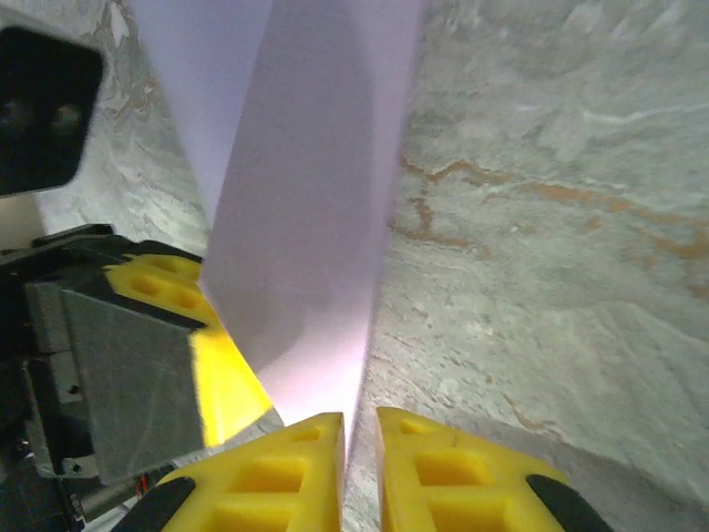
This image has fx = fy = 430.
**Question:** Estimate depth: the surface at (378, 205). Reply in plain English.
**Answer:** The surface at (378, 205) is at a depth of 11.2 cm.

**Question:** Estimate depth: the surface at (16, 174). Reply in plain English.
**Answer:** The surface at (16, 174) is at a depth of 11.5 cm.

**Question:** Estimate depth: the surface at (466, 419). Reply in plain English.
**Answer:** The surface at (466, 419) is at a depth of 11.0 cm.

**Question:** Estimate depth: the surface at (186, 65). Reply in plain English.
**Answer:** The surface at (186, 65) is at a depth of 16.6 cm.

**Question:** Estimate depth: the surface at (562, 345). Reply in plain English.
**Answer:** The surface at (562, 345) is at a depth of 8.6 cm.

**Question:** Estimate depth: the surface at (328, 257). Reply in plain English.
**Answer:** The surface at (328, 257) is at a depth of 12.9 cm.

